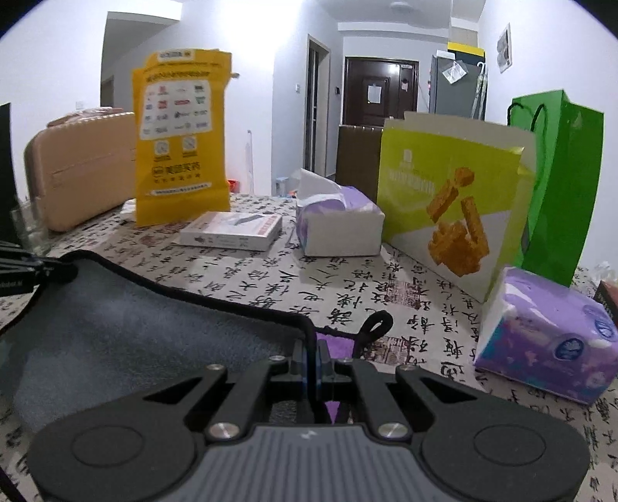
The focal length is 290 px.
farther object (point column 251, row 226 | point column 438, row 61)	point column 438, row 61
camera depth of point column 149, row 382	16.2 centimetres
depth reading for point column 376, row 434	5.4 centimetres
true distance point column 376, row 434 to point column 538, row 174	35.7 centimetres
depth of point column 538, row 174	24.5 centimetres
